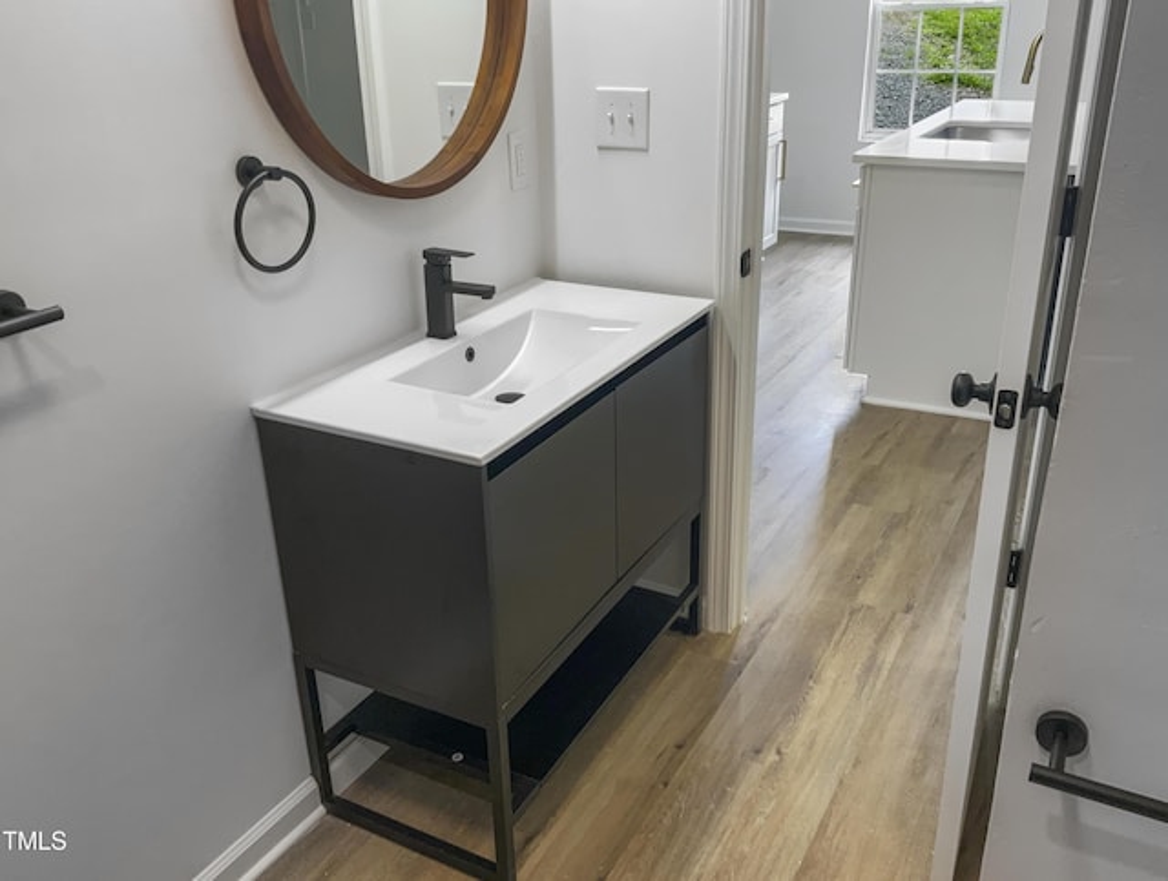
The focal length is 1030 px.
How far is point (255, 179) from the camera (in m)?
1.54
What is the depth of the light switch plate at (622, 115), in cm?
214.8
